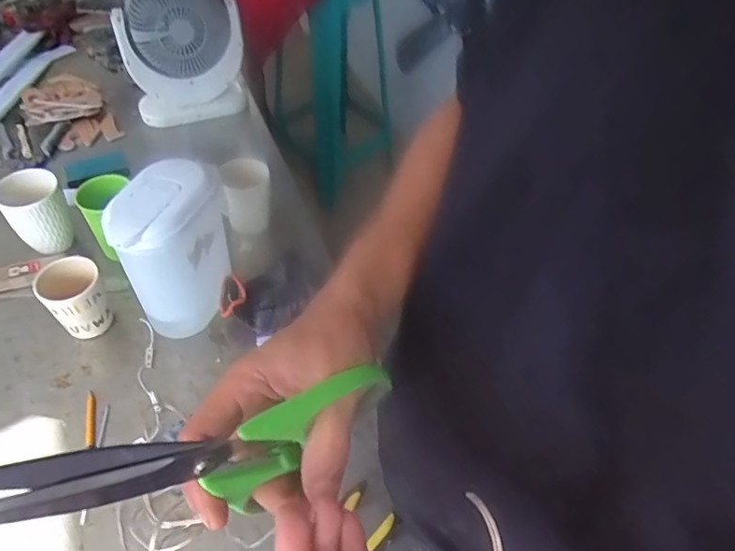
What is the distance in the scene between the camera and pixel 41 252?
80.2 centimetres

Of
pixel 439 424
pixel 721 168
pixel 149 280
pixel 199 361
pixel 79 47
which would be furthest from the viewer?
pixel 79 47

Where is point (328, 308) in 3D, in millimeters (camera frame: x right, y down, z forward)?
(-23, 20, 313)

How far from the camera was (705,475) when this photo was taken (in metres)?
0.22

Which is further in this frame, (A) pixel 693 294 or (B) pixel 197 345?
(B) pixel 197 345

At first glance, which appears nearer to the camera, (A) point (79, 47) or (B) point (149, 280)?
(B) point (149, 280)

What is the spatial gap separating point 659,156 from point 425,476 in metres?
0.27

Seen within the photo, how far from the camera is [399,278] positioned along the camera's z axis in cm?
35.4

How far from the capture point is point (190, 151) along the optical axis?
1.08 meters

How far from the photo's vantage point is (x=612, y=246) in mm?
235

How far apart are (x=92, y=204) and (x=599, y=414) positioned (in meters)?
0.71

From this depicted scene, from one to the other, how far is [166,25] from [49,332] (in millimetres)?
547

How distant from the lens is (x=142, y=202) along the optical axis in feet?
1.93

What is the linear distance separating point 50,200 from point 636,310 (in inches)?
30.03

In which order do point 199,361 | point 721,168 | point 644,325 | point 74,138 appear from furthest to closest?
point 74,138
point 199,361
point 644,325
point 721,168

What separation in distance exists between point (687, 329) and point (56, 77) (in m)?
1.38

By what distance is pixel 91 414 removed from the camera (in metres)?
0.61

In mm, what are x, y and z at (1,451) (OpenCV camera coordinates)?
(-416, 200, 583)

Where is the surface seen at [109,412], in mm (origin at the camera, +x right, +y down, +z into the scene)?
(-310, 165, 626)

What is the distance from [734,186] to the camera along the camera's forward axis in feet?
0.62

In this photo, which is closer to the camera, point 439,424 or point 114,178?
point 439,424

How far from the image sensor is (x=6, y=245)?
81.3 cm

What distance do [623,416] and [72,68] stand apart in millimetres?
1398
